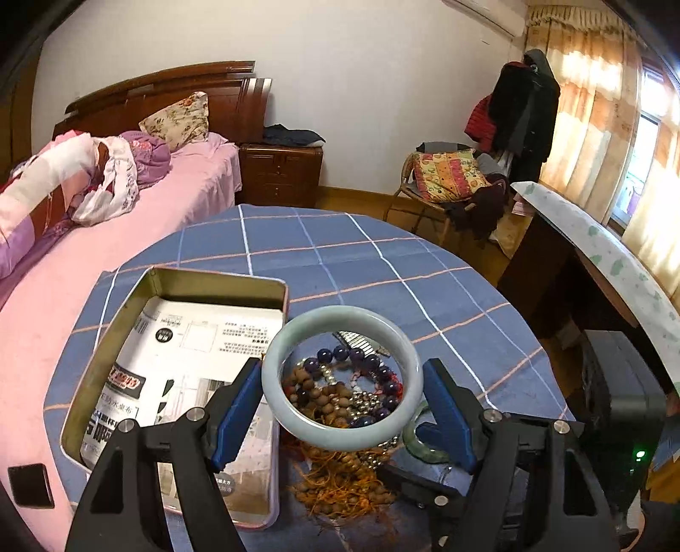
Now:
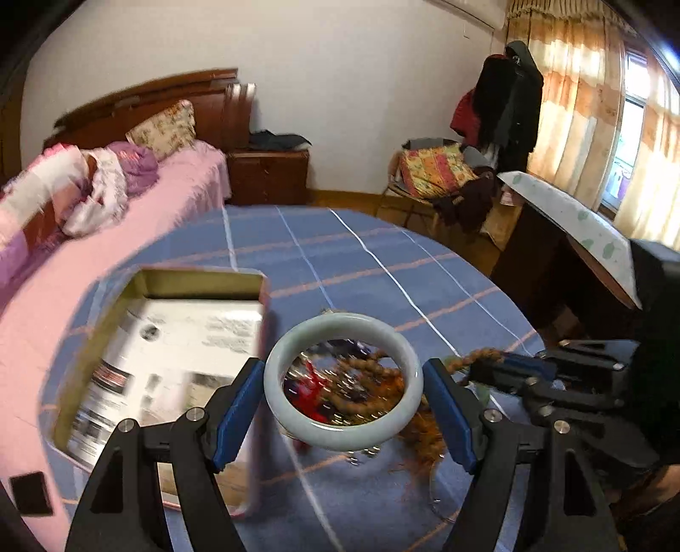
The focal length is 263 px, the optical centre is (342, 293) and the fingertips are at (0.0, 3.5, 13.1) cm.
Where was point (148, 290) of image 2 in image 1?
[163, 290]
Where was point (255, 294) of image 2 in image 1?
[273, 301]
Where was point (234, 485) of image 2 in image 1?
[252, 496]
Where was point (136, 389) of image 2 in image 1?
[150, 393]
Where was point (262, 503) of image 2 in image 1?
[280, 514]
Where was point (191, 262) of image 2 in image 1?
[207, 264]
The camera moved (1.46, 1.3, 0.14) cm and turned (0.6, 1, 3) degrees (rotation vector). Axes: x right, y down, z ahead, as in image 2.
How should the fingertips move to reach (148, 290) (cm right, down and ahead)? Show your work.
In image 1: (163, 290)
Lens distortion: too large to triangulate
Depth ≈ 22.3 cm
Right of the camera ≈ -20.6 cm
Down from the camera ≈ -0.3 cm
Offset = (right, down, depth) - fingertips = (-20.6, -0.3, 22.3) - (0.0, 3.5, 13.1) = (-20.6, -3.8, 9.2) cm
Between the fingers? no
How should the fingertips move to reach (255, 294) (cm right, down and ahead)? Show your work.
In image 1: (273, 301)
Lens distortion: too large to triangulate
Depth ≈ 24.1 cm
Right of the camera ≈ -8.3 cm
Down from the camera ≈ 0.0 cm
Offset = (right, down, depth) - fingertips = (-8.3, 0.0, 24.1) - (0.0, 3.5, 13.1) = (-8.3, -3.5, 11.0) cm
Between the fingers? no
